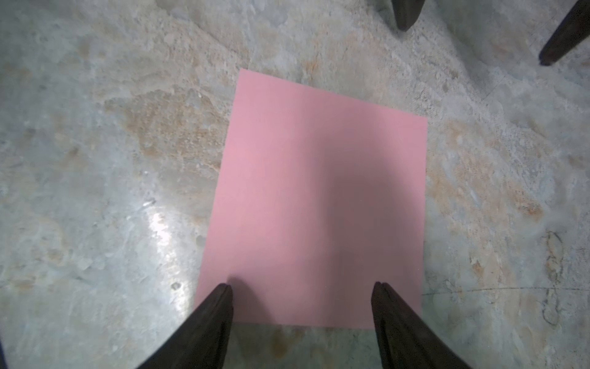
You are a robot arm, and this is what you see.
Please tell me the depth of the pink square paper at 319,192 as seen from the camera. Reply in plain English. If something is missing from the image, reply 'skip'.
Maybe 4.6 inches.
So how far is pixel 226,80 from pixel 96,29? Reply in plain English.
Somewhere around 2.6 inches.
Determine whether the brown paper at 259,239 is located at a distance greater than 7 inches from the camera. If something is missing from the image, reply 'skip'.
skip
